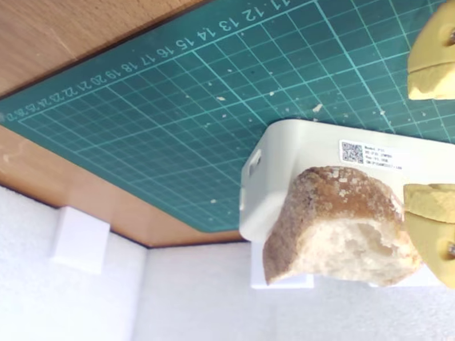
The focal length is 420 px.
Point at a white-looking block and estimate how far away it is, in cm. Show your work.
Pixel: (82, 230)
Opposite edges: (74, 267), (85, 214)
Size in the image = √((85 - 74)² + (267 - 214)²) = 54 px
Physical size ≈ 6.2 cm
Distance = focal length · physical size / size in the image = 420 · 6.2 / 54 = 48.2 cm
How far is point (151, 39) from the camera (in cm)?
22.9
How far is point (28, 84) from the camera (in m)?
0.29
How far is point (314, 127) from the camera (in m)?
0.27
